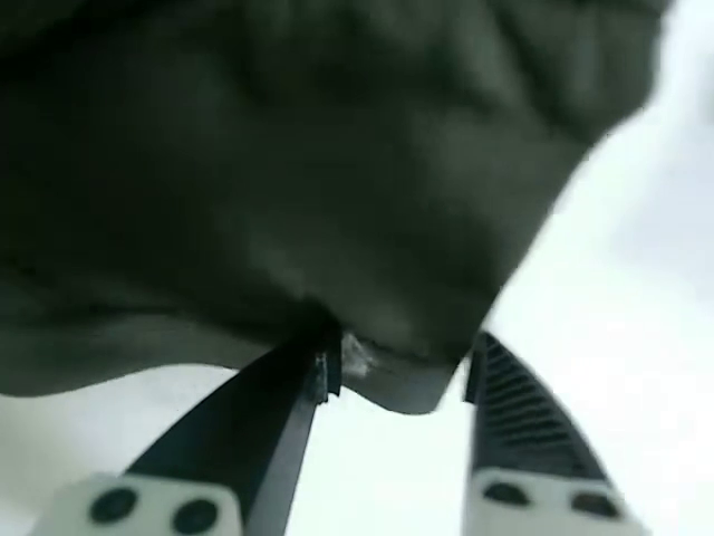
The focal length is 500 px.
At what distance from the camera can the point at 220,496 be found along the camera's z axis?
0.074 metres

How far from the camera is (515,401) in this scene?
0.101 meters

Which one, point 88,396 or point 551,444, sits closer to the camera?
point 551,444

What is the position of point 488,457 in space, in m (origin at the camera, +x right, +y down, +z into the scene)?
(0.020, 0.032, 0.085)

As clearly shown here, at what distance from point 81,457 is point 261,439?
11.7cm

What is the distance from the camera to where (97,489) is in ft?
0.243

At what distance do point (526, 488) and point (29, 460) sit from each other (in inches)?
7.01

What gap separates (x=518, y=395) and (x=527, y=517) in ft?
0.107

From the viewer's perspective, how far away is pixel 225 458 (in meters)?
0.085

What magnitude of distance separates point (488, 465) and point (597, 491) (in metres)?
0.017

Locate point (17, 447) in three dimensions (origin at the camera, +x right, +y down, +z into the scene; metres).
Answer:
(-0.120, 0.061, 0.172)

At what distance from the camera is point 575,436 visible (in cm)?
9.1

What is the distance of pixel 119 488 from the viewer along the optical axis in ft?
0.244

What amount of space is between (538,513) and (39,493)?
202 mm

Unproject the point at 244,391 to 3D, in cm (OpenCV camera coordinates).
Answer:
(-2.5, 2.5, 10.3)

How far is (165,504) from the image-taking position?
0.072 m

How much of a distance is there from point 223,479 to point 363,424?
80mm

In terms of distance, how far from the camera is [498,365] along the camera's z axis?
4.43 inches

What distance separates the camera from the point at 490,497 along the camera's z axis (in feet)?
0.248
